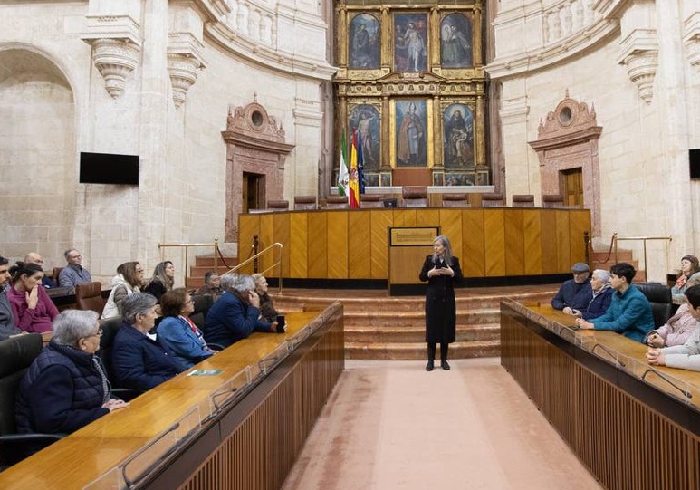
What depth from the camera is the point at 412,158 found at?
1508 cm

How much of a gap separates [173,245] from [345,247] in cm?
276

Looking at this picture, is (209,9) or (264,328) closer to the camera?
(264,328)

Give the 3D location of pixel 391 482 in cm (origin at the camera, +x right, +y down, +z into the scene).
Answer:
(26, 142, 335)

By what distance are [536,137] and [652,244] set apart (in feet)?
16.3

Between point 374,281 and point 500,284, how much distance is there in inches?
83.9

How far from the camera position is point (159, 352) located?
342cm

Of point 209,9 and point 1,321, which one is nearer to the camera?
point 1,321

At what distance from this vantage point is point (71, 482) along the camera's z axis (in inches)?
65.4

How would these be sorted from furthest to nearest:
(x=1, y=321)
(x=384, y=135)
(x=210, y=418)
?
(x=384, y=135) → (x=1, y=321) → (x=210, y=418)

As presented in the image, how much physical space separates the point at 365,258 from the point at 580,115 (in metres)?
6.21

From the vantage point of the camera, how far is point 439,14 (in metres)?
15.1

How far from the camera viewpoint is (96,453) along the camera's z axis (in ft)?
6.23

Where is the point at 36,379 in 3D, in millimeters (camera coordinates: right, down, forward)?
(-1380, 591, 2522)

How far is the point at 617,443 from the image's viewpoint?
2964 mm

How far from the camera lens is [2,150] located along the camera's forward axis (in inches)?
366

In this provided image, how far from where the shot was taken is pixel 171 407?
243 cm

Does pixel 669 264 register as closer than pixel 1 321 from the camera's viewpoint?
No

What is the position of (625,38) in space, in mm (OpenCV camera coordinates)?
(4923, -3690, 9282)

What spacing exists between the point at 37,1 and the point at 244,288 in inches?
291

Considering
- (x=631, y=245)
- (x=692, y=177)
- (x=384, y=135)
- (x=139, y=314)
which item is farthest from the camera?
(x=384, y=135)

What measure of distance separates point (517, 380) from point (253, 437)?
3.63 m

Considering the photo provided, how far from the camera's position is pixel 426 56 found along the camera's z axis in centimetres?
1524
